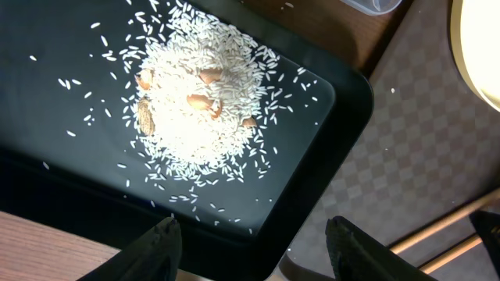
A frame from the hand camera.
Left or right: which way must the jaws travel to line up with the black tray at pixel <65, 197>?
Easy: left.
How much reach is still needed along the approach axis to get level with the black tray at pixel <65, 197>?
Still 8.3 centimeters.
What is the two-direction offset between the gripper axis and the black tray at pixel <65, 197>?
The gripper should go 14.3 centimeters to the left and 5.2 centimeters down.
